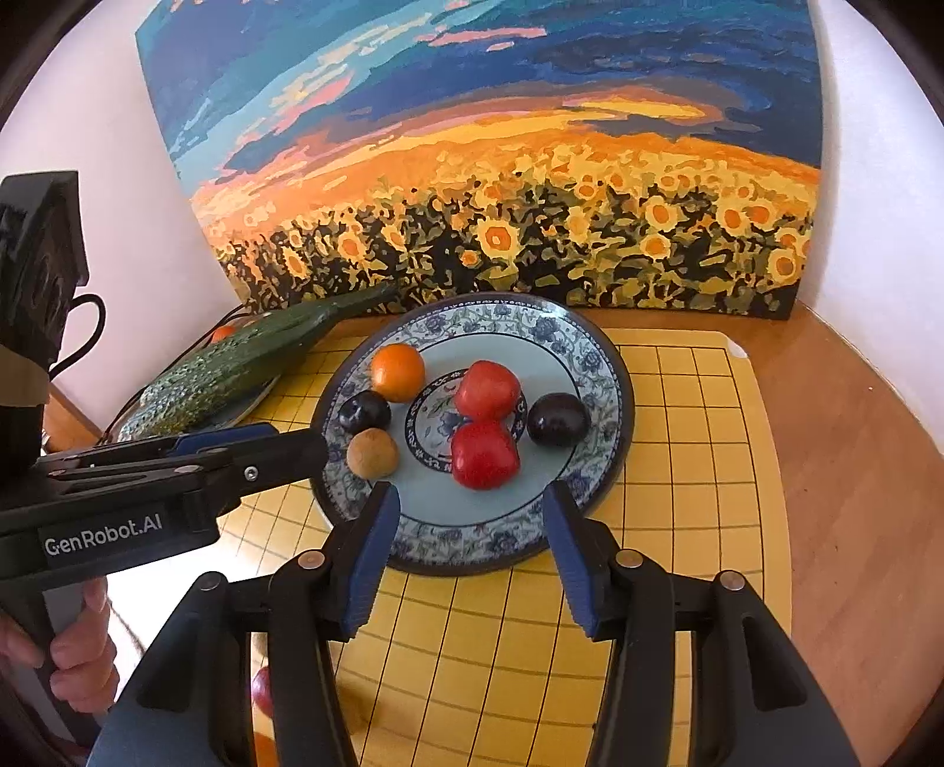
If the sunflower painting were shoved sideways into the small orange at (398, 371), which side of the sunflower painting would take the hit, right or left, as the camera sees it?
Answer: left
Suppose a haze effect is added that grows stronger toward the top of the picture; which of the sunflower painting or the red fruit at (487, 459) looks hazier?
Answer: the sunflower painting
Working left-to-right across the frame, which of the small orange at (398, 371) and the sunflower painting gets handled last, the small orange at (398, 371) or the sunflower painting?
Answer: the sunflower painting
